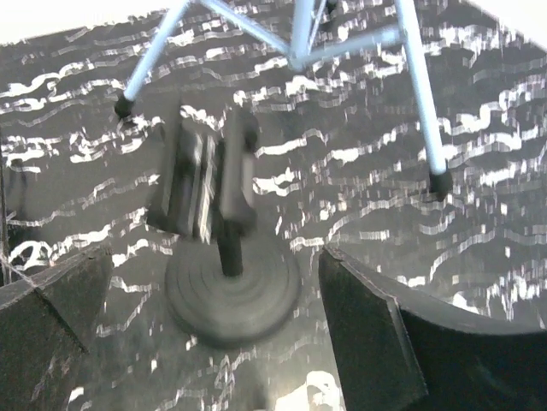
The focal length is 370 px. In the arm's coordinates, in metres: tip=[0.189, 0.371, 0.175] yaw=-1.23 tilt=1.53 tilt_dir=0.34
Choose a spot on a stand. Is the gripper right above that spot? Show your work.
Stand: at (397, 33)
Going straight down, the gripper lands at: (211, 253)
Offset right in the picture ≈ 0.147 m
Offset up in the picture ≈ 0.218 m
Picture right, in the arm's axes = (cos(yaw), sin(yaw)) = (cos(-1.23), sin(-1.23)) = (0.334, -0.942)
Picture up, in the arm's axes = (-sin(yaw), cos(yaw)) = (0.942, 0.334)
Move = offset right * picture right + offset up * picture up = 0.147 * (0.334, -0.942) + 0.218 * (0.942, 0.334) = (0.254, -0.066) m
Goal = tip + move = (0.189, 0.371) + (0.254, -0.066) = (0.443, 0.305) m
Length of the move = sqrt(0.254^2 + (-0.066)^2) = 0.262 m
Lined up (within 0.02 m)? 0.262 >= 0.02, so no
